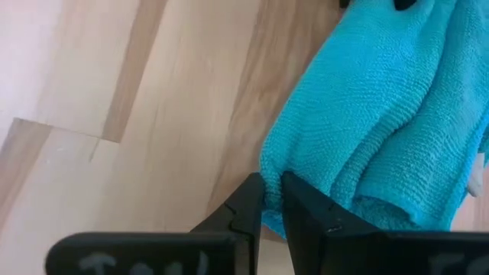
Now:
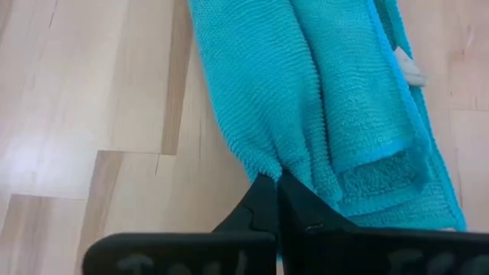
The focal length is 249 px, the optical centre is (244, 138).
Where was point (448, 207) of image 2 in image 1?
hidden
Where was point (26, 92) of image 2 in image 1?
out of view
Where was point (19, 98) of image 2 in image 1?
out of view
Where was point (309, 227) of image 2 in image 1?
on the gripper
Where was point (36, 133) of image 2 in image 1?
out of view
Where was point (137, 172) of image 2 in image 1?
[67, 154]
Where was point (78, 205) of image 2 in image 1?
out of view
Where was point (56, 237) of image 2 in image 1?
out of view
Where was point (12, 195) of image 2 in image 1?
out of view
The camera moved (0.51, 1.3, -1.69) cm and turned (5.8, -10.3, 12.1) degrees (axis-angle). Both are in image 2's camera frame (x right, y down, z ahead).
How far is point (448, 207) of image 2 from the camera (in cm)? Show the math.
Match in image 1: hidden, so can't triangulate
Depth ≈ 10.8 cm
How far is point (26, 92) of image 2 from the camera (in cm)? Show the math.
Match in image 1: out of view, so can't triangulate
Depth ≈ 14.4 cm
